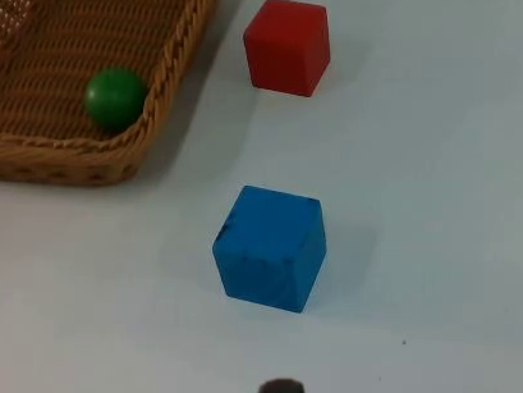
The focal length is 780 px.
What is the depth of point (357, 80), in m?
0.594
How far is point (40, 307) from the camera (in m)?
0.476
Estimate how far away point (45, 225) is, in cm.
51.8
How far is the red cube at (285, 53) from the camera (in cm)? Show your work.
Real size ≈ 6.6 cm
Opposite edges: (279, 91), (294, 1)
Size in the image = √((294 - 279)² + (91 - 1)²) = 91 px
Distance = focal length × real size / size in the image = 780 × 6.6 / 91 = 56.6 cm
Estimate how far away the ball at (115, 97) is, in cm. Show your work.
Real size ≈ 4.4 cm
Opposite edges: (92, 121), (137, 76)
Size in the image = √((137 - 92)² + (121 - 76)²) = 64 px
Distance = focal length × real size / size in the image = 780 × 4.4 / 64 = 53.6 cm
